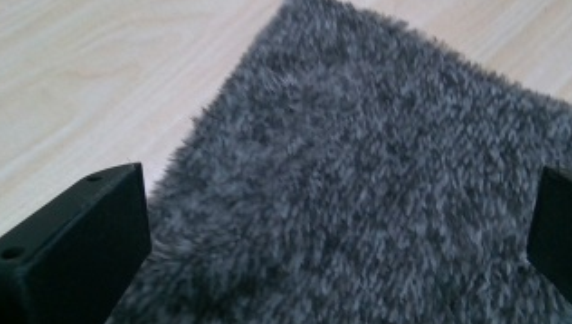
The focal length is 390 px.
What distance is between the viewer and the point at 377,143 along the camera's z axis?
130 mm

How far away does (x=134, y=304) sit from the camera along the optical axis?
0.347 ft

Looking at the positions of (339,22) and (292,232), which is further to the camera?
(339,22)

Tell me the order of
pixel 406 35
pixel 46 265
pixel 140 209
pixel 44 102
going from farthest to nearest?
pixel 44 102 → pixel 406 35 → pixel 140 209 → pixel 46 265

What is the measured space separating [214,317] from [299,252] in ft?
0.10

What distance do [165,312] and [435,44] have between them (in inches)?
4.86

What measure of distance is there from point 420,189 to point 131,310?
8.9 centimetres

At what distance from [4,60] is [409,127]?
17.4 cm

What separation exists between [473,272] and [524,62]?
97 mm

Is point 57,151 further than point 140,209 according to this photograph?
Yes

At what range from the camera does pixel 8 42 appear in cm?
18.0

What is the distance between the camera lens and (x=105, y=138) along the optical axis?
15.6 cm

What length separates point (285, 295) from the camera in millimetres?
112

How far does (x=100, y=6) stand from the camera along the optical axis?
0.606ft

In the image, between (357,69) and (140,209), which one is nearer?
(140,209)

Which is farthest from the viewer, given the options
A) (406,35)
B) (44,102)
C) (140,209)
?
(44,102)

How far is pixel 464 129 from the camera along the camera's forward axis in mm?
127

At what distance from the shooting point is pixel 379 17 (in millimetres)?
144

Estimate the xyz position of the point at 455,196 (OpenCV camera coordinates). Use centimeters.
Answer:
(5.1, 1.0, 11.7)

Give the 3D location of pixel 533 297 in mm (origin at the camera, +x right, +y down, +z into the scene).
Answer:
(69, 38, 106)

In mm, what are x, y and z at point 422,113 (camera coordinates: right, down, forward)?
(47, -17, 132)

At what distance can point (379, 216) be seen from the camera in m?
0.12

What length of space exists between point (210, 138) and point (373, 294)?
2.86 inches
